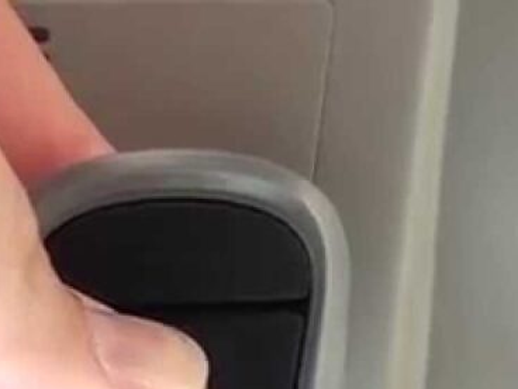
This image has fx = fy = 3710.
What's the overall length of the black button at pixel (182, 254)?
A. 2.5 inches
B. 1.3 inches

B. 1.3 inches

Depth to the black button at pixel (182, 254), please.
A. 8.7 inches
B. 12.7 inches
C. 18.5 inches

C. 18.5 inches

